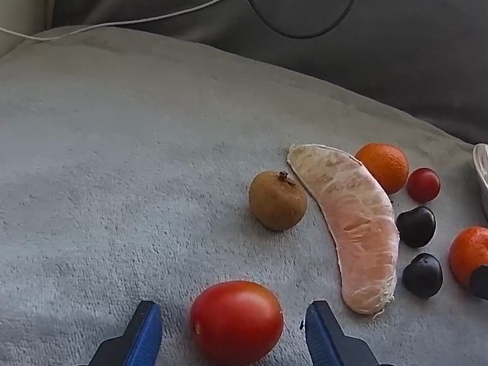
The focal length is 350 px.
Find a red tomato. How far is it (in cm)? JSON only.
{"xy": [237, 322], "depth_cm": 10.9}
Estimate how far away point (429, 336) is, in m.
0.150
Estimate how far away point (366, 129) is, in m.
0.266
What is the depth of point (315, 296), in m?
0.151
